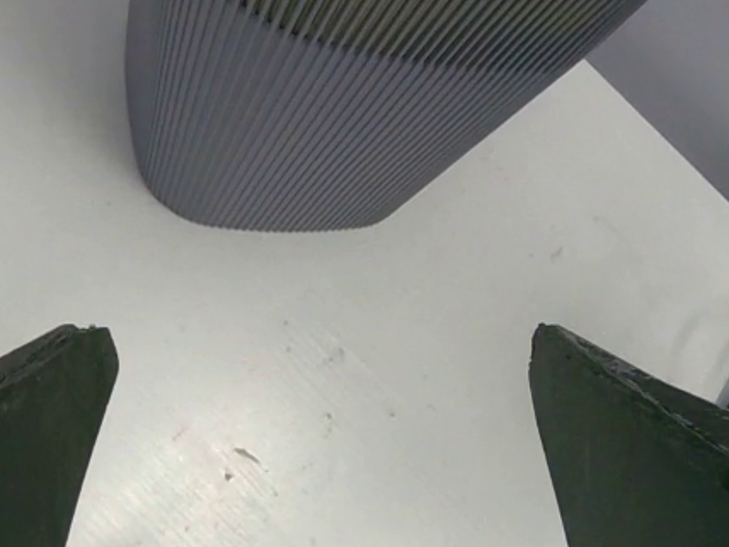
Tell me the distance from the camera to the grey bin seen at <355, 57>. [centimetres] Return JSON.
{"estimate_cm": 31.0}
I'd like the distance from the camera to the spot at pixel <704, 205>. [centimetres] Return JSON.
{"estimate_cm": 69.1}
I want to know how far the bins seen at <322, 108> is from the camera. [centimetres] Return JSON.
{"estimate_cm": 34.8}
